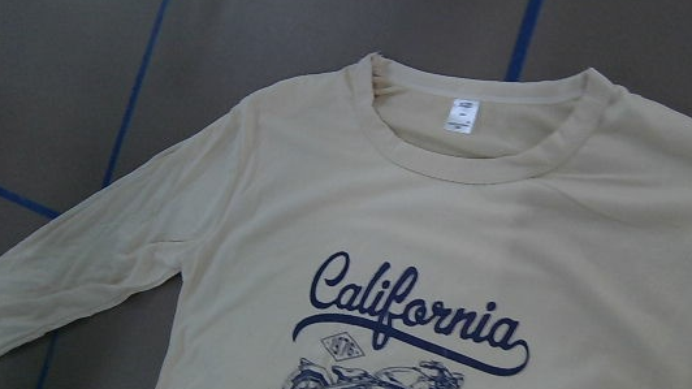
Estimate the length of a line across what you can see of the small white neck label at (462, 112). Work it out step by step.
Actual size ≈ 2.4 cm
Opposite edges: (456, 131), (467, 101)
Size in pixels = √((467 - 456)² + (131 - 101)²) = 32 px
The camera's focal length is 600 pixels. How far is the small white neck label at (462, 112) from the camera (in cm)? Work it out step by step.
Distance from the camera = focal length × actual size / size in pixels = 600 × 2.4 / 32 = 45.0 cm
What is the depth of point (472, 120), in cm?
42.8
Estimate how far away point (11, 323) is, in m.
0.641
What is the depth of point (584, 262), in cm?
37.4
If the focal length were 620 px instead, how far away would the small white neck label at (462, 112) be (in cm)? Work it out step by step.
Distance from the camera = focal length × actual size / size in pixels = 620 × 2.4 / 32 = 46.5 cm
